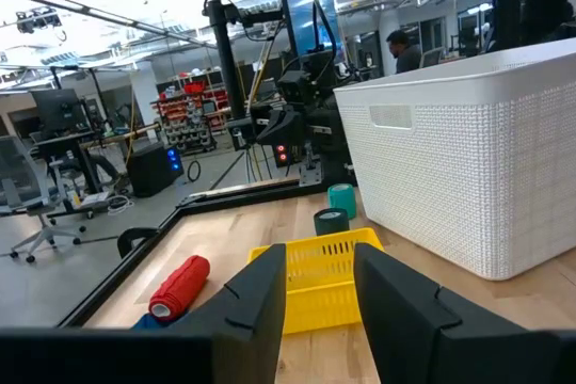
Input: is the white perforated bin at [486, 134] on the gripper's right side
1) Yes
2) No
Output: 1
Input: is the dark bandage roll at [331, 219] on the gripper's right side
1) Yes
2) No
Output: 1
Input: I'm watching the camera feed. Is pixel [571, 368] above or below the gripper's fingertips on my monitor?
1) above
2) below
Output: 2
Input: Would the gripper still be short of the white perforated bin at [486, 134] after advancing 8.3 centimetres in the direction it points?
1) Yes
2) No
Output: 1
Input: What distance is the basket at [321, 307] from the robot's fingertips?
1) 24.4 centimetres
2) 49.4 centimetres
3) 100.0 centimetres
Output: 1
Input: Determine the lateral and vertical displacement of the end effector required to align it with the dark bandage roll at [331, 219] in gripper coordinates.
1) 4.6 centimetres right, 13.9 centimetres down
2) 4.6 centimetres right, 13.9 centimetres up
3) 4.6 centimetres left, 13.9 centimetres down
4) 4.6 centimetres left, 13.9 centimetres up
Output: 1
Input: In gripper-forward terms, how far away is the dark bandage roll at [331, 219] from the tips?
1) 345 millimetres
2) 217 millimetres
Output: 1
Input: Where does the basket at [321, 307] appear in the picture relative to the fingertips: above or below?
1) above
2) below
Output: 2
